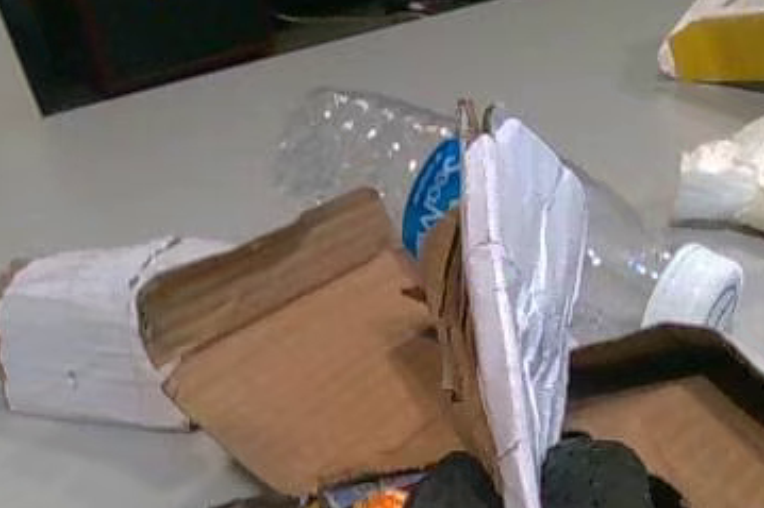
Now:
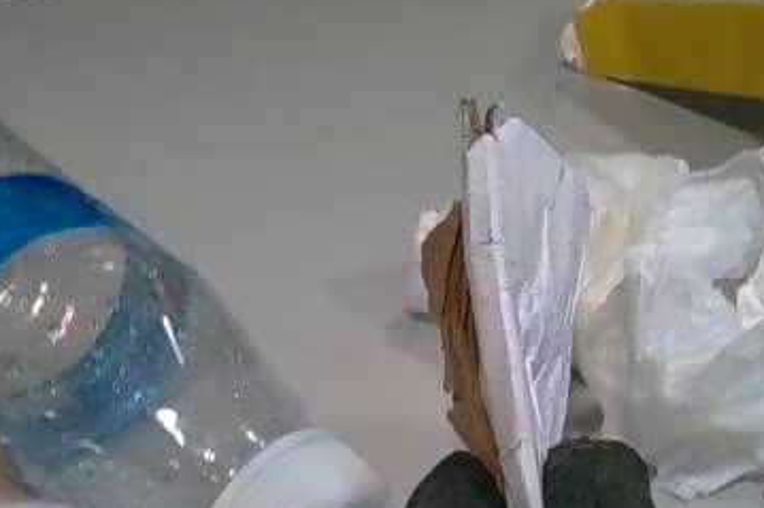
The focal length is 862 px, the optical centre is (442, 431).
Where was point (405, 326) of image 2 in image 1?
[672, 233]
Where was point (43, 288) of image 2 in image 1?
hidden
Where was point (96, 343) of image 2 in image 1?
hidden
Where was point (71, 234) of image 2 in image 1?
hidden
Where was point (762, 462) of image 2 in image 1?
out of view
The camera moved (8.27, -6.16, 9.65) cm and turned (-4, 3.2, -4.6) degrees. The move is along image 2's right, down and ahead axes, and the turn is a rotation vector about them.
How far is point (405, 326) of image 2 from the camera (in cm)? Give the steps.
Match in image 1: (672, 233)
Lens distortion: small
With the camera's turn undone = (672, 233) rotated by (4, -3.2, 4.6) degrees = (642, 189)
Disparity in x = 642 - 405 = 237 px
Pixels from centre = 642 - 442 = 200 px
Depth = (focal length * move right - pixels from centre * move ahead) / disparity = (862 * 8.27 - 200 * 9.65) / 237 = (7128.74 - 1930) / 237 = 5198.74 / 237 = 21.9 cm
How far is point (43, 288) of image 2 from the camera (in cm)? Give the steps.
Match in image 1: hidden, so can't triangulate
Depth by eye ~ 15.0 cm
